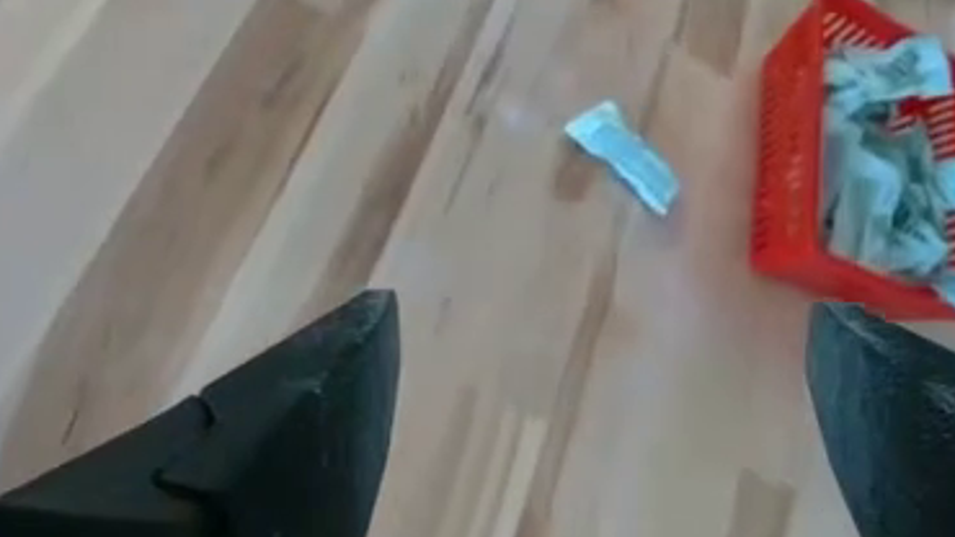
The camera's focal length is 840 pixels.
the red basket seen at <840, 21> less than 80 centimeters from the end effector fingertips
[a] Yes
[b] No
[a]
